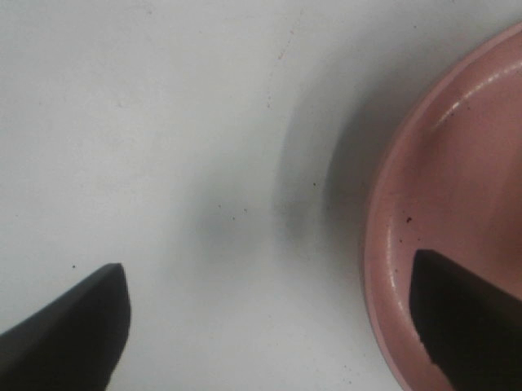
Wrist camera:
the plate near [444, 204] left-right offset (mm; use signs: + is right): 88
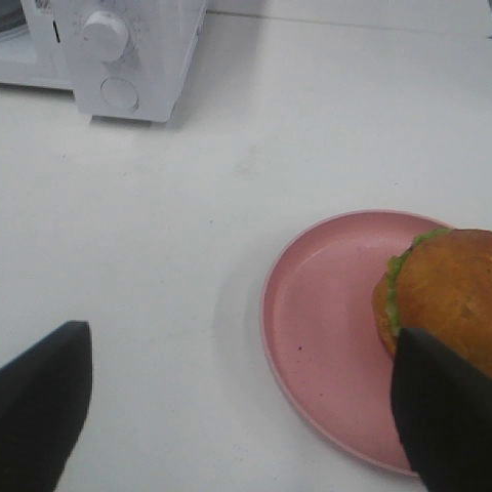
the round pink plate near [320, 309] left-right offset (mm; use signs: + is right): 60
